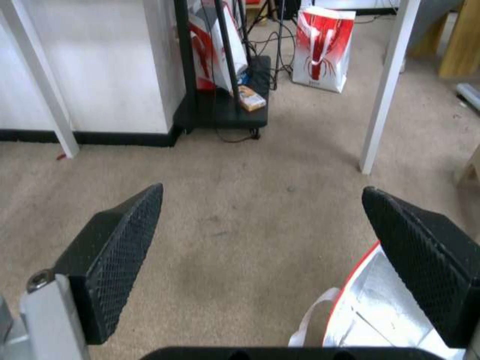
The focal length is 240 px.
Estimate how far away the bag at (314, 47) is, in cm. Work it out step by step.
Real size ≈ 27.4 cm
Endpoints: (296, 45), (349, 52)
Apparent size = √((349 - 296)² + (52 - 45)²) = 53 px
Depth = focal length × real size / apparent size = 240 × 27.4 / 53 = 124.1 cm
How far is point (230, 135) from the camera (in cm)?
109.2
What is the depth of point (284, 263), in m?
0.668
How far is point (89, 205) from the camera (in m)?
0.838
